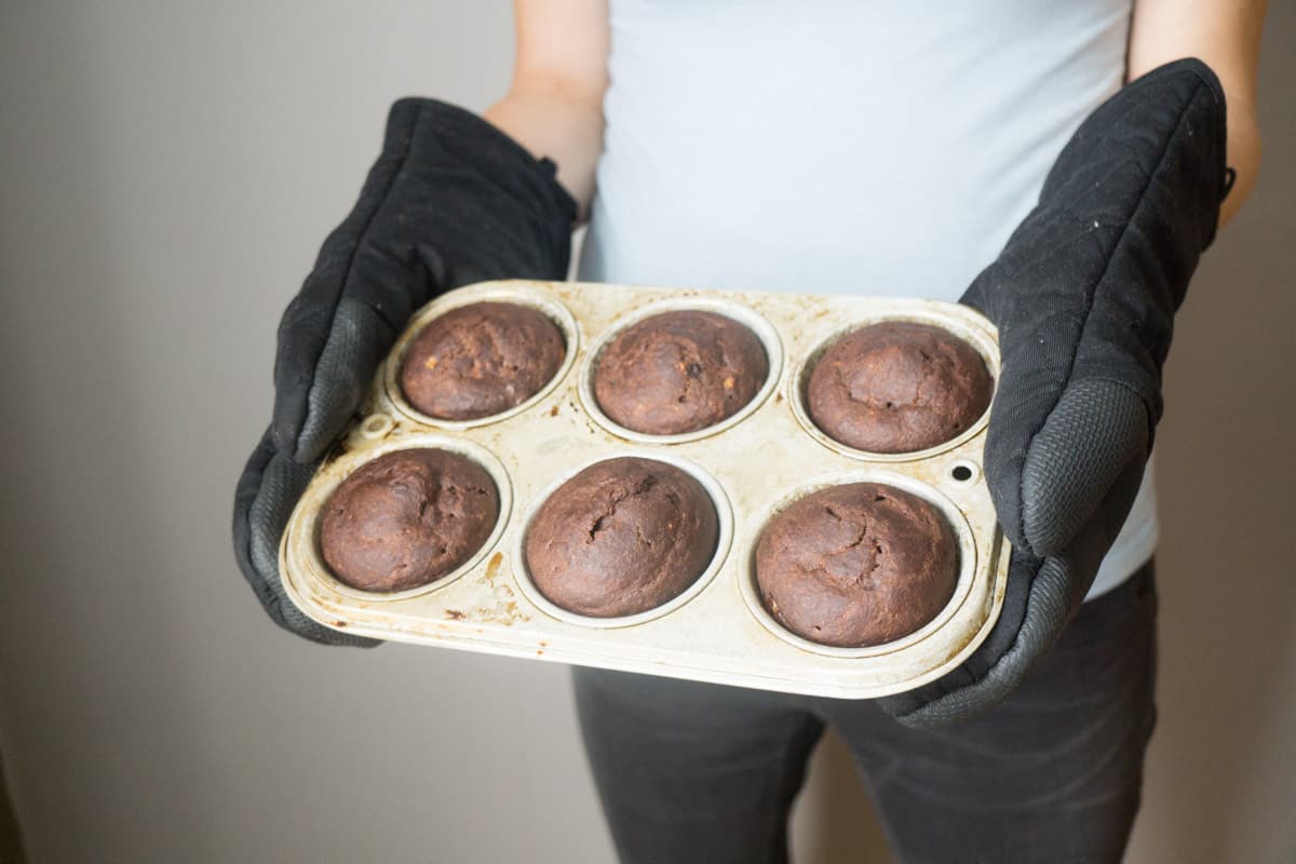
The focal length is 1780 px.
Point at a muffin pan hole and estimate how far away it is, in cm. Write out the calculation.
Position in the image: (473, 299)
Endpoints: (385, 385), (575, 318)
Apparent size = √((575 - 385)² + (385 - 318)²) = 201 px
Physical size ≈ 7.8 cm
Depth = focal length · physical size / apparent size = 1780 · 7.8 / 201 = 69.1 cm
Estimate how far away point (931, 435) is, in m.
0.635
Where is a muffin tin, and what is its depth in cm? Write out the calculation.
Position in the image: (715, 457)
Endpoints: (296, 509), (990, 504)
Apparent size = √((990 - 296)² + (509 - 504)²) = 694 px
Physical size ≈ 24.4 cm
Depth = focal length · physical size / apparent size = 1780 · 24.4 / 694 = 62.6 cm
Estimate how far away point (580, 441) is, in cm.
65.7
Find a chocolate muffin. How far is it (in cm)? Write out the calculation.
Position in the image: (856, 564)
Endpoints: (756, 574), (955, 556)
Apparent size = √((955 - 756)² + (574 - 556)²) = 200 px
Physical size ≈ 6.8 cm
Depth = focal length · physical size / apparent size = 1780 · 6.8 / 200 = 60.5 cm
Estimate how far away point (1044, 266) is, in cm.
60.8
